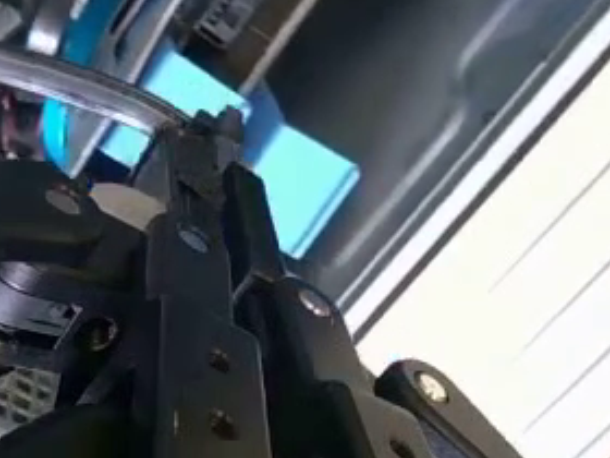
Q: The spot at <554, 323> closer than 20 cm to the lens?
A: Nope
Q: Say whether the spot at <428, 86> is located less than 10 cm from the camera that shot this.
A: Nope
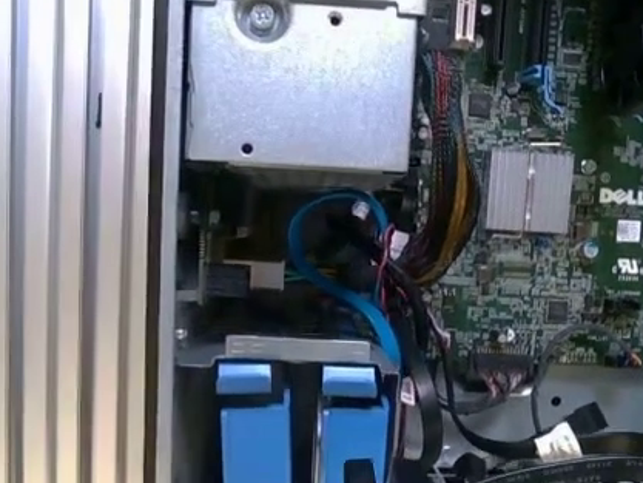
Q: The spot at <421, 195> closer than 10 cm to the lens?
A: Nope
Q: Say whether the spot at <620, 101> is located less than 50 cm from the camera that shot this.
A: Yep
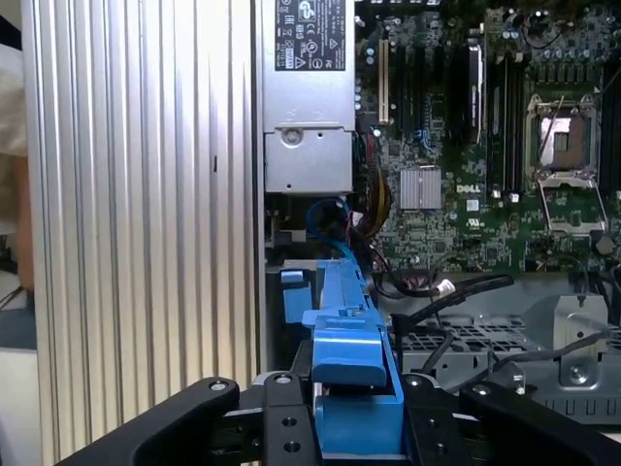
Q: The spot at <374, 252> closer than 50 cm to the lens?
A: Yep
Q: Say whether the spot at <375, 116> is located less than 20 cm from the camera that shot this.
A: Nope
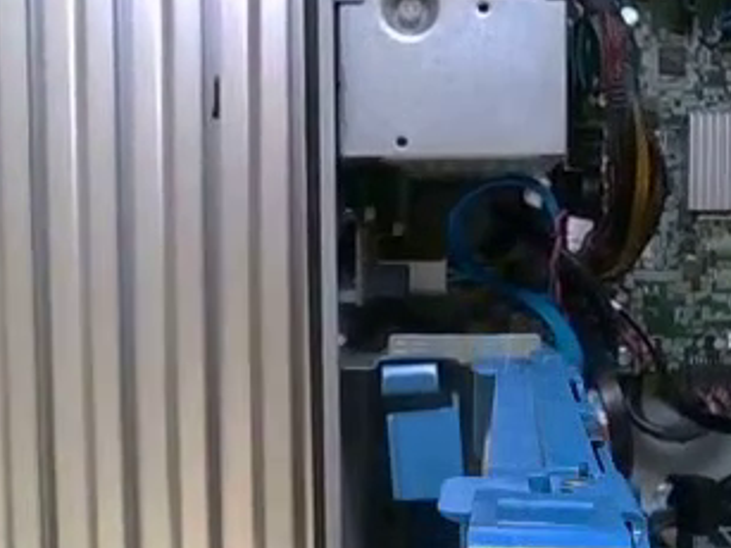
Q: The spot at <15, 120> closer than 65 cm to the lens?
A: Yep
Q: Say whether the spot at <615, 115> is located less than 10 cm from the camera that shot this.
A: Nope
